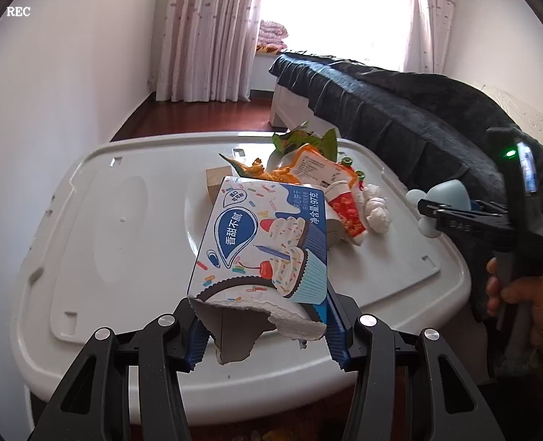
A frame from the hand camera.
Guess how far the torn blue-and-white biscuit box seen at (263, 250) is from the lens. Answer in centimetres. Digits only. 9.1
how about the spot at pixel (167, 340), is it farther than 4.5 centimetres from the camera Yes
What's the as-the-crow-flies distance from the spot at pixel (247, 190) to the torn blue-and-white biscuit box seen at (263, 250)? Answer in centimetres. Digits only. 3.3
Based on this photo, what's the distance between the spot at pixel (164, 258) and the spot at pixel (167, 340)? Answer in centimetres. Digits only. 16.8
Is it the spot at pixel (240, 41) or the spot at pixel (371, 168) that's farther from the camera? spot at pixel (240, 41)
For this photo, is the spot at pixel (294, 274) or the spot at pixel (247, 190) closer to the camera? spot at pixel (294, 274)
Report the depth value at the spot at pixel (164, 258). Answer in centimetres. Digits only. 21.5
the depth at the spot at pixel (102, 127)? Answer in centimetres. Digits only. 76.4
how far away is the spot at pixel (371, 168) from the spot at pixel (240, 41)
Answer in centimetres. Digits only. 165.3
